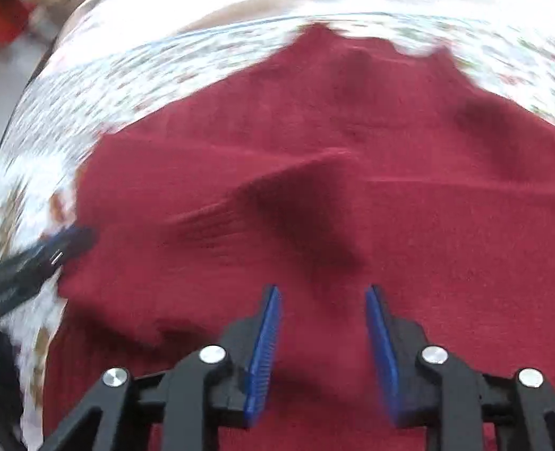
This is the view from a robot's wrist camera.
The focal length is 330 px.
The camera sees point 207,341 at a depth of 18.3 centimeters.
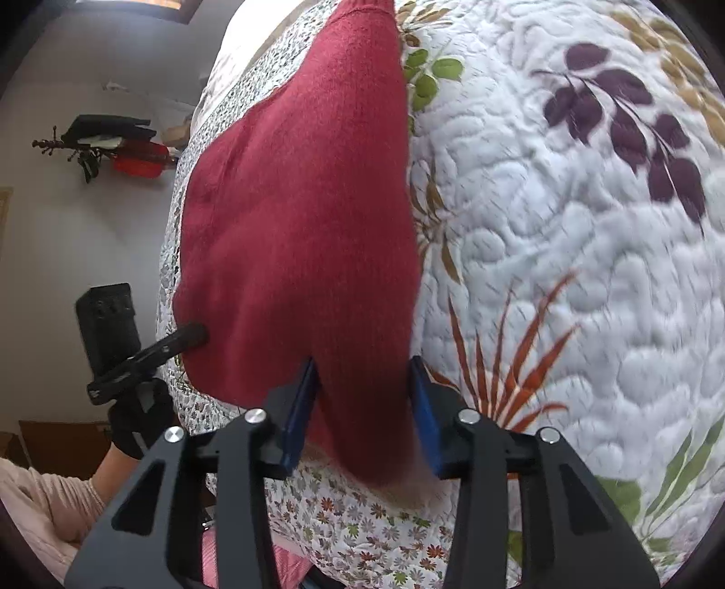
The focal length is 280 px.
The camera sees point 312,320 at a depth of 11.7 centimeters.
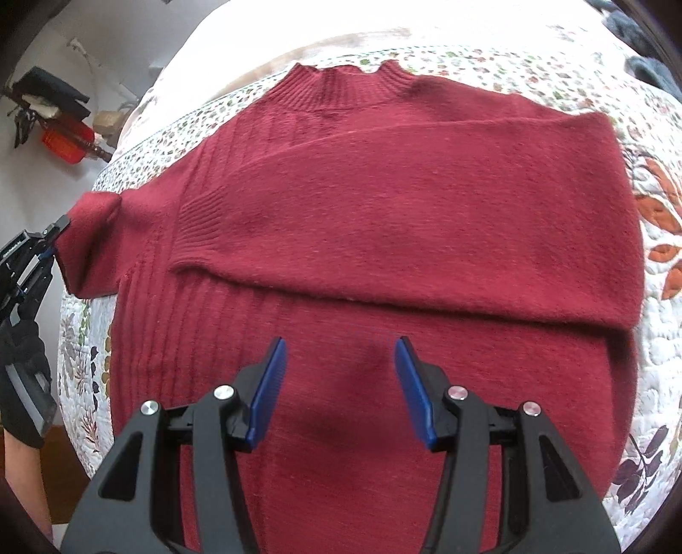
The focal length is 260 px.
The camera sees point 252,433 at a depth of 6.5 centimeters.
